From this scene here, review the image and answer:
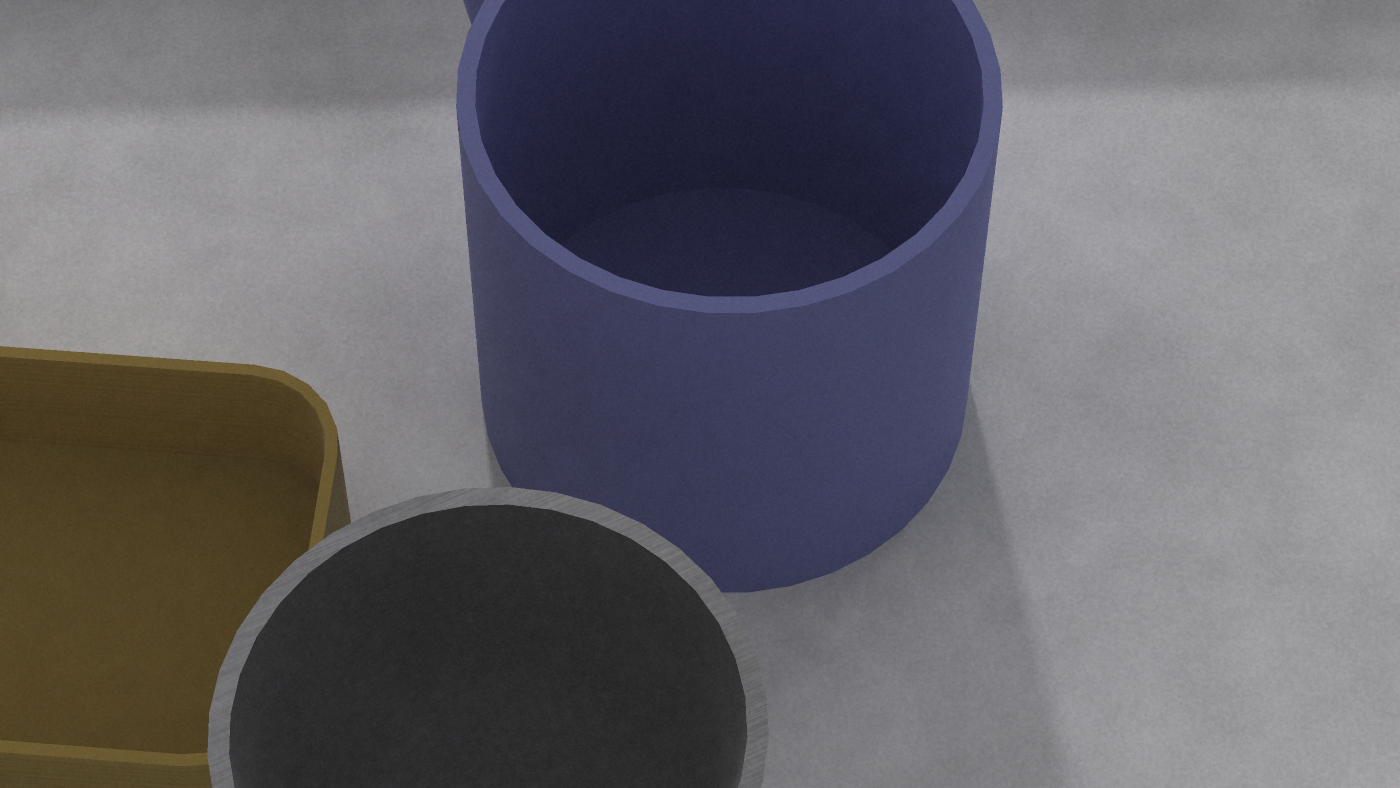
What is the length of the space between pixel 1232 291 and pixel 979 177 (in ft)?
0.350

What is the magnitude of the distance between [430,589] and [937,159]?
13.3 cm

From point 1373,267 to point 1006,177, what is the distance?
0.226 feet

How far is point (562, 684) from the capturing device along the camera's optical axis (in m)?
0.547

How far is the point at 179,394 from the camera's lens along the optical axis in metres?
0.606

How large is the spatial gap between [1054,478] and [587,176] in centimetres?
9.9

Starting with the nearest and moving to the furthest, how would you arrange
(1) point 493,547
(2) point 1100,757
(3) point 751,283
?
1. (1) point 493,547
2. (2) point 1100,757
3. (3) point 751,283

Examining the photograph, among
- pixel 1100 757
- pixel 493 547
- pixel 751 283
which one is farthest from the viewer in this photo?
pixel 751 283

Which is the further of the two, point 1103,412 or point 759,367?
point 1103,412

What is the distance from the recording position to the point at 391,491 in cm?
62.1

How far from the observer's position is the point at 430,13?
0.680 metres

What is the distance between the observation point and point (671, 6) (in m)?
0.608

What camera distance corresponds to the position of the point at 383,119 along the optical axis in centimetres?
66.6

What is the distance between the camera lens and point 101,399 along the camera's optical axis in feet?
1.999

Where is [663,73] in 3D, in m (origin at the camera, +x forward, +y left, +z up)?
(0.622, 0.006, 0.056)

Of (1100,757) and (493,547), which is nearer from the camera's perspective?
(493,547)

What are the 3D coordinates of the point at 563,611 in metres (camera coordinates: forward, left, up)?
(0.533, 0.020, -0.033)

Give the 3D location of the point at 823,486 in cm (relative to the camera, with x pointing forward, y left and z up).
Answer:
(58.7, -2.0, -1.5)

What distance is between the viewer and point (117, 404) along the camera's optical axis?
61.0 cm

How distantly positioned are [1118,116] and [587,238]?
104mm

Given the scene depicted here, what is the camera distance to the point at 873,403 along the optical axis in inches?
22.58

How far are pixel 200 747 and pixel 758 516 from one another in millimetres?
100

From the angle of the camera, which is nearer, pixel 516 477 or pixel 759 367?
pixel 759 367
